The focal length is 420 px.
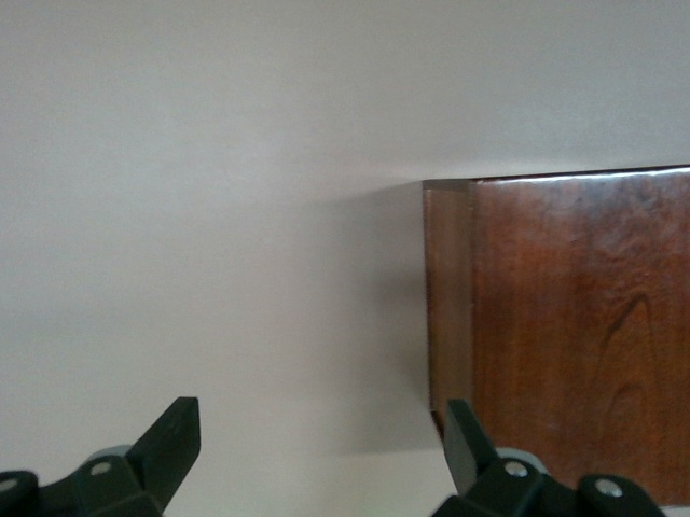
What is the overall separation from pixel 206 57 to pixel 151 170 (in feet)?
0.542

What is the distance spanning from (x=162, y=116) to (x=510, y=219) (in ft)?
1.498

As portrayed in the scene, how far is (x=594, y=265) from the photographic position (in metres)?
0.375

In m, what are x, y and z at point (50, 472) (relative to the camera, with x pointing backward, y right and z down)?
(-0.639, -0.460, 0.323)

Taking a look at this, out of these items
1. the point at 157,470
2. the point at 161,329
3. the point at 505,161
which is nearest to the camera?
the point at 157,470

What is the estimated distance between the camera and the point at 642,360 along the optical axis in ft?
1.291

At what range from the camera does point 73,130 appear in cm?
55.0

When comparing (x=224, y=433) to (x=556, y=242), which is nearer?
(x=556, y=242)

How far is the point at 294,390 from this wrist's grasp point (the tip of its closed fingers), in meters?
0.480

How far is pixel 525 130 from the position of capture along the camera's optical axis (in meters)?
0.558

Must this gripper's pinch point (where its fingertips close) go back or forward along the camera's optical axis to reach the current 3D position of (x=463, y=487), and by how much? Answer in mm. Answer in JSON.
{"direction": "back", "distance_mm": 32}

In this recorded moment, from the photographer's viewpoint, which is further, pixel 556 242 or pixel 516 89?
pixel 516 89

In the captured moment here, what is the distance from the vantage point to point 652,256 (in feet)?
1.230

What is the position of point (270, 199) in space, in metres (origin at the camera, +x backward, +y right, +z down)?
(-0.571, -0.107, -0.087)

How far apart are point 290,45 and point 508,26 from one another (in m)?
0.282

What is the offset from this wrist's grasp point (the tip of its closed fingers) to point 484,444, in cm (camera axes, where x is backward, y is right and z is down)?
(4.5, 4.9, -1.0)

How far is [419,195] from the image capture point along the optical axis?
0.572 metres

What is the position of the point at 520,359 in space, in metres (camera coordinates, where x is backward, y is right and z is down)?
(-0.391, 0.161, 0.090)

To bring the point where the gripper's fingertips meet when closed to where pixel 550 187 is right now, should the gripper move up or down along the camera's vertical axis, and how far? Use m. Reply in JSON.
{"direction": "up", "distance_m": 0.128}

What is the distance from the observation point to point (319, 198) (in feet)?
1.875

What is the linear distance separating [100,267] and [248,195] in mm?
235

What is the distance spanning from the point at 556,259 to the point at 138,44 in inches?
21.95

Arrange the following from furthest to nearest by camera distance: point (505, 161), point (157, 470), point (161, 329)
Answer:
point (161, 329) → point (505, 161) → point (157, 470)

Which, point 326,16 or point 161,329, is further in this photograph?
point 161,329

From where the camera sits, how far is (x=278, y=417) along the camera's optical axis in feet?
2.066

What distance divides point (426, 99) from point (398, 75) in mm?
48

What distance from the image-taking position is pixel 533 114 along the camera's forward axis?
55.5cm
